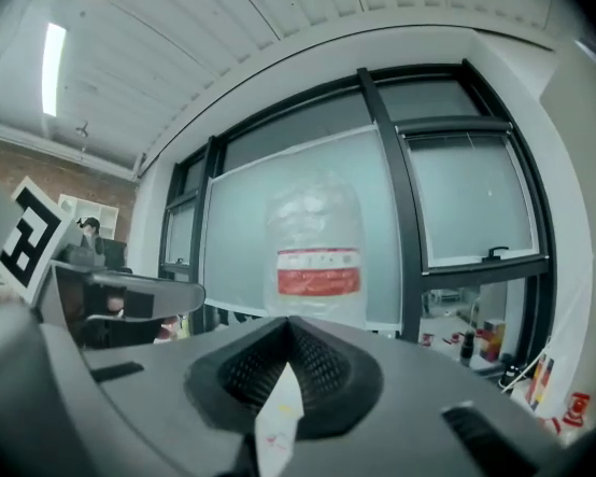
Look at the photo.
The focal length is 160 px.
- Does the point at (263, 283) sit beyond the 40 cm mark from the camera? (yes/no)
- yes
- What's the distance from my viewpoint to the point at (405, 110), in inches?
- 34.6 in
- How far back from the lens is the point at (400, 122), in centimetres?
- 74.1 cm
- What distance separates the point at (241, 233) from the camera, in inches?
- 48.8 in
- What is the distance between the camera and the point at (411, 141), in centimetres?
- 76.7 cm
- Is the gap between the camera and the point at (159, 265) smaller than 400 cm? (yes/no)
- yes
